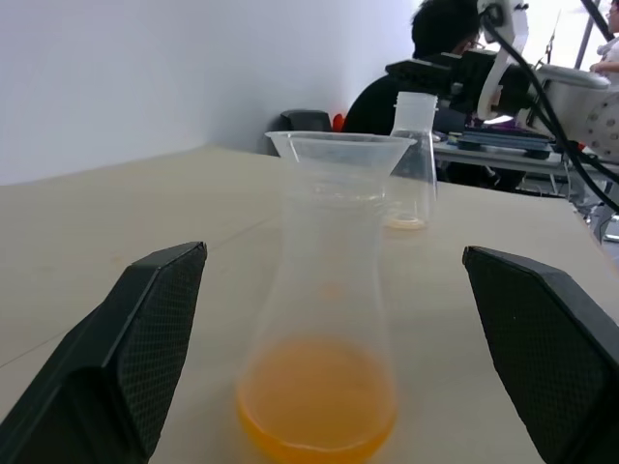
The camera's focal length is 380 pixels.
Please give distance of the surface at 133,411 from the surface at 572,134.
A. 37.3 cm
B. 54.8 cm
A. 37.3 cm
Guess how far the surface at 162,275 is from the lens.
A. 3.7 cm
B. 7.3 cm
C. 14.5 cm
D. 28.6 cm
B. 7.3 cm
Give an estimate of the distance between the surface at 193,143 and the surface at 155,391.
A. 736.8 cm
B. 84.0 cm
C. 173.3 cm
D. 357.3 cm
B. 84.0 cm
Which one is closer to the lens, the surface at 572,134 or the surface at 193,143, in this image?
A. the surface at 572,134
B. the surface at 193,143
A. the surface at 572,134
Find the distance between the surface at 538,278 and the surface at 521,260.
1.1 cm
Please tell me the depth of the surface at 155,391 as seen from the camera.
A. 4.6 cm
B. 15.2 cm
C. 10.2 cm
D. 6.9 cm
D. 6.9 cm
